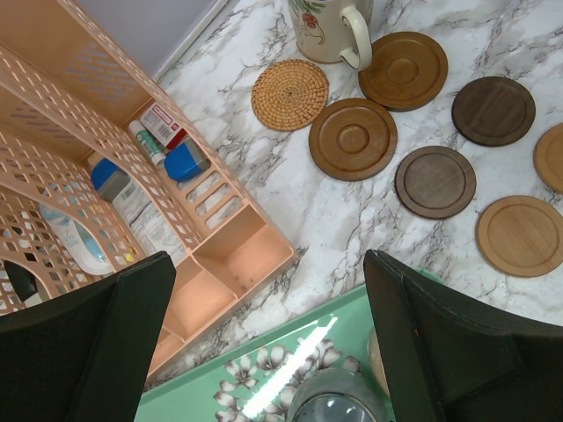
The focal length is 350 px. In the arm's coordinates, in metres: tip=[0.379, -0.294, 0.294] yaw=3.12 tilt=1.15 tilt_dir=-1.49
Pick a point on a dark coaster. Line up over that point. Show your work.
Dark coaster: pixel (493, 110)
Going straight down, the gripper lands at: (326, 290)
Offset right in the picture ≈ 0.208 m
Offset up in the picture ≈ 0.204 m
Picture right, in the arm's axes = (cos(yaw), sin(yaw)) = (cos(3.12), sin(3.12)) = (-1.000, 0.022)
Picture up, in the arm's axes = (-sin(yaw), cos(yaw)) = (-0.022, -1.000)
Move = offset right × picture right + offset up × picture up = 0.208 × (-1.000, 0.022) + 0.204 × (-0.022, -1.000) = (-0.212, -0.199) m
New position = tip + move = (0.379, -0.294) + (-0.212, -0.199) = (0.167, -0.493) m
Length of the move = √((-0.212)² + (-0.199)²) = 0.291 m
Lined up before moving (within 0.02 m)? 0.291 ≥ 0.02, so no
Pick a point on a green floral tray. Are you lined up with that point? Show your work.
Green floral tray: pixel (249, 384)
Going straight down, the gripper lands at: (326, 290)
Offset right in the picture ≈ -0.094 m
Offset up in the picture ≈ -0.106 m
Picture right, in the arm's axes = (cos(yaw), sin(yaw)) = (cos(3.12), sin(3.12)) = (-1.000, 0.022)
Picture up, in the arm's axes = (-sin(yaw), cos(yaw)) = (-0.022, -1.000)
Move = offset right × picture right + offset up × picture up = -0.094 × (-1.000, 0.022) + (-0.106) × (-0.022, -1.000) = (0.096, 0.104) m
New position = tip + move = (0.379, -0.294) + (0.096, 0.104) = (0.475, -0.190) m
Length of the move = √(0.096² + 0.104²) = 0.142 m
Lined up (within 0.02 m)? 0.142 ≥ 0.02, so no
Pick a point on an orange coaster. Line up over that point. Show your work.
Orange coaster: pixel (519, 233)
Going straight down, the gripper lands at: (326, 290)
Offset right in the picture ≈ 0.213 m
Offset up in the picture ≈ 0.056 m
Picture right, in the arm's axes = (cos(yaw), sin(yaw)) = (cos(3.12), sin(3.12)) = (-1.000, 0.022)
Picture up, in the arm's axes = (-sin(yaw), cos(yaw)) = (-0.022, -1.000)
Move = offset right × picture right + offset up × picture up = 0.213 × (-1.000, 0.022) + 0.056 × (-0.022, -1.000) = (-0.214, -0.051) m
New position = tip + move = (0.379, -0.294) + (-0.214, -0.051) = (0.165, -0.345) m
Length of the move = √((-0.214)² + (-0.051)²) = 0.220 m
Lined up before moving (within 0.02 m)? 0.220 ≥ 0.02, so no
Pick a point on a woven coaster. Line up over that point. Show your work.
Woven coaster: pixel (290, 92)
Going straight down, the gripper lands at: (326, 290)
Offset right in the picture ≈ -0.037 m
Offset up in the picture ≈ 0.263 m
Picture right, in the arm's axes = (cos(yaw), sin(yaw)) = (cos(3.12), sin(3.12)) = (-1.000, 0.022)
Picture up, in the arm's axes = (-sin(yaw), cos(yaw)) = (-0.022, -1.000)
Move = offset right × picture right + offset up × picture up = -0.037 × (-1.000, 0.022) + 0.263 × (-0.022, -1.000) = (0.031, -0.264) m
New position = tip + move = (0.379, -0.294) + (0.031, -0.264) = (0.410, -0.558) m
Length of the move = √(0.031² + (-0.264)²) = 0.266 m
Lined up before moving (within 0.02 m)? 0.266 ≥ 0.02, so no
